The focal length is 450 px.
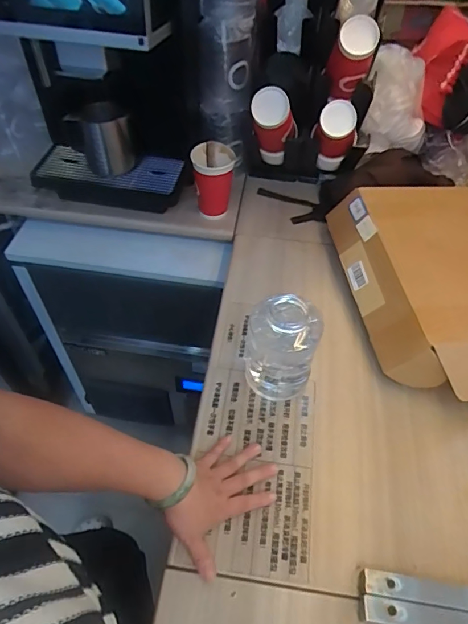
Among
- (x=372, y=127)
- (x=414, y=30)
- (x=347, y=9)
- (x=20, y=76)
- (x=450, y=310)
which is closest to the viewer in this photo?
(x=450, y=310)

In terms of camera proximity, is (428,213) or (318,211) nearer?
(428,213)

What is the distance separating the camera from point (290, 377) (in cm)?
66.5

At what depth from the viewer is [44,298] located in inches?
42.55

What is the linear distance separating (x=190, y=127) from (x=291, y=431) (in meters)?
0.682

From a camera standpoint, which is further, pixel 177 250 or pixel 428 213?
pixel 177 250

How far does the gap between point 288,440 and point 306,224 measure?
0.473m

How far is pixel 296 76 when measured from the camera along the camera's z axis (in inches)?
33.45

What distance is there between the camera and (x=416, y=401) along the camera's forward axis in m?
0.700

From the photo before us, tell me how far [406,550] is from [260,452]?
0.705 feet

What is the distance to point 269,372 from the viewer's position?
2.076ft

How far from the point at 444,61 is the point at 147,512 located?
4.676 ft

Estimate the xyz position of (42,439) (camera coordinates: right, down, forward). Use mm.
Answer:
(-180, 120, 425)

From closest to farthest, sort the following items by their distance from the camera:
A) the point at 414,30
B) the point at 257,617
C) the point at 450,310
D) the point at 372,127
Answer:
the point at 257,617
the point at 450,310
the point at 372,127
the point at 414,30

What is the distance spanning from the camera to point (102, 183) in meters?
0.919

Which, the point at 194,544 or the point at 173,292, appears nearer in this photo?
the point at 194,544

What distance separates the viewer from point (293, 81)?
851 mm

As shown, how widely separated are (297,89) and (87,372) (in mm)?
949

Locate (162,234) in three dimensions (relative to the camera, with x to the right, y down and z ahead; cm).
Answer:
(-15.3, -16.5, 96.8)

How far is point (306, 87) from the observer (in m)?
0.841

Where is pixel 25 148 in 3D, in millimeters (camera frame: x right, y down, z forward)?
(-485, -379, 1049)

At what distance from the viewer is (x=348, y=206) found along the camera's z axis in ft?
2.770

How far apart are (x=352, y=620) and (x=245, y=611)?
12.2 centimetres
